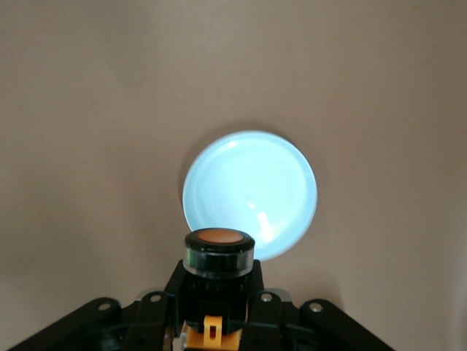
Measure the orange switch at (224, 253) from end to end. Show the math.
Real size ≈ 3.4 cm
Opposite edges: (186, 252), (253, 255)
Apparent size = √((253 - 186)² + (255 - 252)²) = 67 px
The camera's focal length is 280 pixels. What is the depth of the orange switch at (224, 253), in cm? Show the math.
Depth = focal length × real size / apparent size = 280 × 3.4 / 67 = 14.2 cm
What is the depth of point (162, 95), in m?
0.36
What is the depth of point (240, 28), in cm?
35.1
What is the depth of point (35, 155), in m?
0.36
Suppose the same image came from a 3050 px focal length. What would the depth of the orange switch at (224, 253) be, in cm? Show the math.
Depth = focal length × real size / apparent size = 3050 × 3.4 / 67 = 154.8 cm
